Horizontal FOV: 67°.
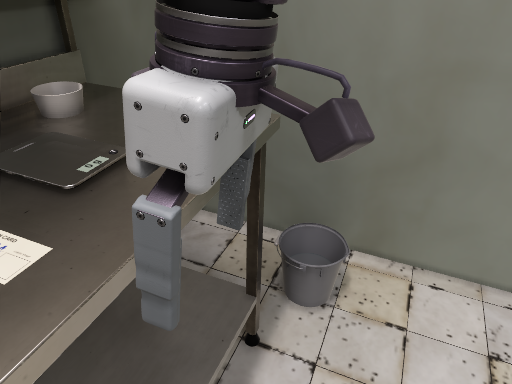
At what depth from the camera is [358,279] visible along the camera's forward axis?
1763mm

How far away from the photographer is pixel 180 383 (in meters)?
1.048

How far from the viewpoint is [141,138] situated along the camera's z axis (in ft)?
0.604

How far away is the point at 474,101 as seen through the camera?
55.39 inches

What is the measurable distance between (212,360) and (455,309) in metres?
1.097

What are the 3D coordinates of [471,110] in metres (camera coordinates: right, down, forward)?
(0.798, -0.302, 1.425)

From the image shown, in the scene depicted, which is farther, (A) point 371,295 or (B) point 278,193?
(B) point 278,193

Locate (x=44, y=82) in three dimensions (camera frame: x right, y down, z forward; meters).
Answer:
(-0.596, -0.308, 1.084)

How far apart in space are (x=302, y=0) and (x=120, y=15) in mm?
671

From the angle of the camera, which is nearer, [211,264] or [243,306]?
[243,306]

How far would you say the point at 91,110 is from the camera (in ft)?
3.312

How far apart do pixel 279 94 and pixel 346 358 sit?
1.425m

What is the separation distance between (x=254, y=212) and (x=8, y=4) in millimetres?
834

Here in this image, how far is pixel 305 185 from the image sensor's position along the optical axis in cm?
186.2

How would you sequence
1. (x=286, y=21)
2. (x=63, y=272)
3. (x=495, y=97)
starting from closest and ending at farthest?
(x=63, y=272), (x=495, y=97), (x=286, y=21)

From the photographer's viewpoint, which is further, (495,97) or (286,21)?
(286,21)

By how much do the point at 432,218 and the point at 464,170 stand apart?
0.851ft

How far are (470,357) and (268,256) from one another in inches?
36.02

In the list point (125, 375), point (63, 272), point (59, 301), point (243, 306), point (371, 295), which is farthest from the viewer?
point (371, 295)

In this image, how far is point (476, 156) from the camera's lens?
149.6 centimetres

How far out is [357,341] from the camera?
4.853 feet

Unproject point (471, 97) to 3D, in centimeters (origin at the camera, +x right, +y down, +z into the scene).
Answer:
(78.7, -34.5, 140.4)

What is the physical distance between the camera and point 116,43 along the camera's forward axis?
4.394ft
